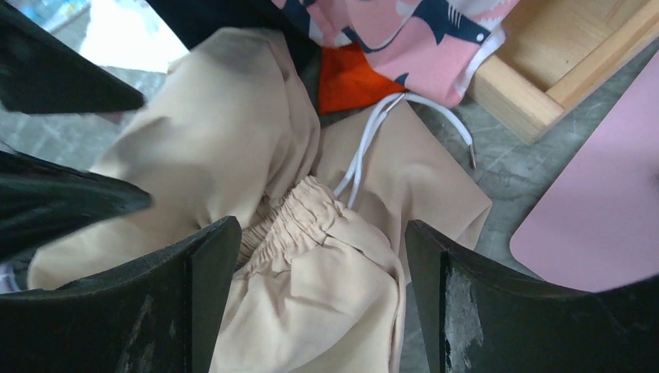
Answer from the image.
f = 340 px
approach-axis distance from fingertips to the waistband seen at x=320, y=233 (cm): 3
the orange cloth seen at x=353, y=81 side-to-side offset relative to the gripper (cm): right 2
viewer distance to the orange cloth seen at x=353, y=81 (cm): 29
